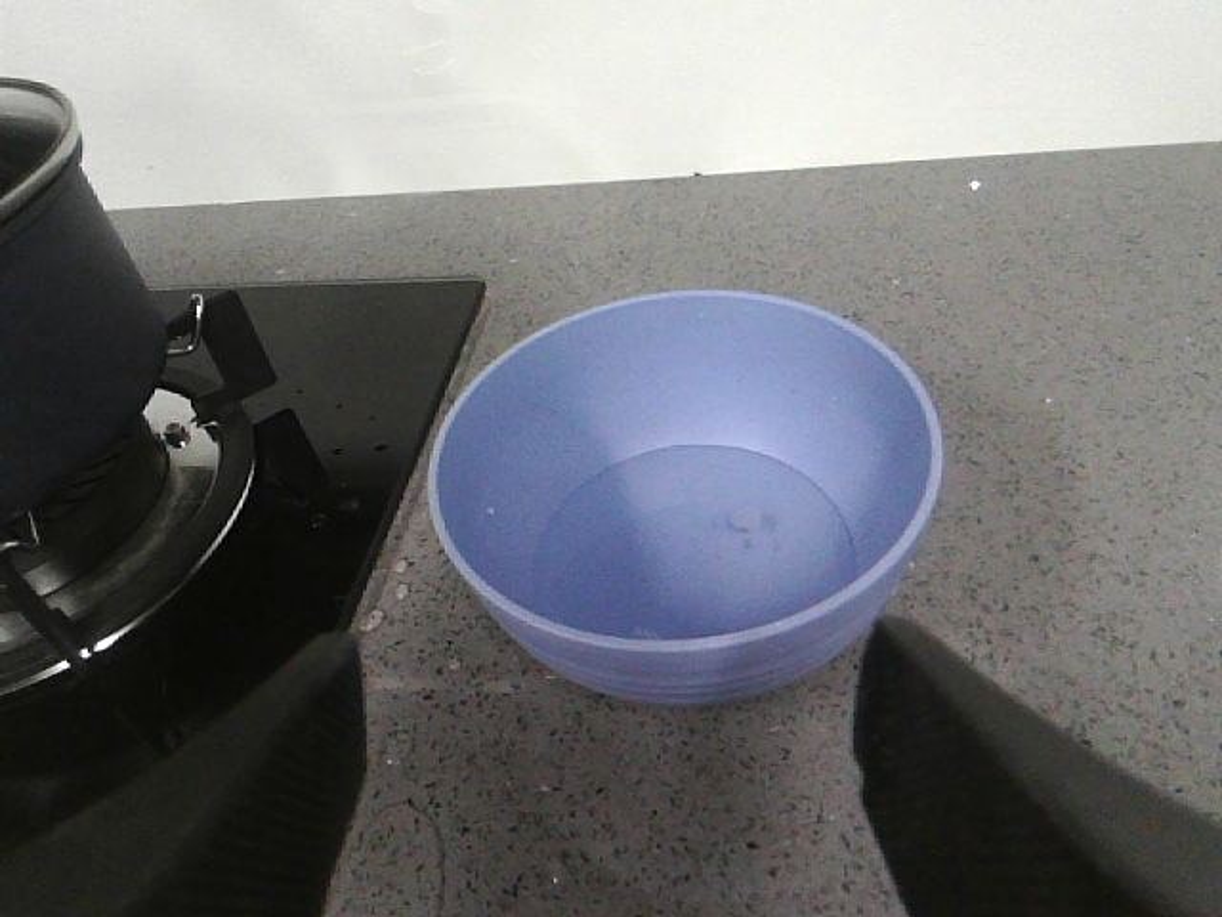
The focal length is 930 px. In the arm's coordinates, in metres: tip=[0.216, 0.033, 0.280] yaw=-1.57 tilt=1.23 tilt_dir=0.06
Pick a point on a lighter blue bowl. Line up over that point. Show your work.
Lighter blue bowl: pixel (684, 486)
Where the gripper would land: below the picture
Gap right in the picture ~ 0.004 m
Gap up in the picture ~ 0.179 m
Picture right, in the arm's axes = (cos(yaw), sin(yaw)) = (cos(-1.57), sin(-1.57)) = (0.001, -1.000)
Picture up, in the arm's axes = (-sin(yaw), cos(yaw)) = (1.000, 0.001)
Move = gap right * picture right + gap up * picture up = 0.004 * (0.001, -1.000) + 0.179 * (1.000, 0.001) = (0.179, -0.004) m
Target = tip + move = (0.216, 0.033) + (0.179, -0.004) = (0.395, 0.029) m
Distance to move = sqrt(0.179**2 + (-0.004)**2) = 0.179 m
Already lined up (within 0.02 m)? 0.179 >= 0.02, so no
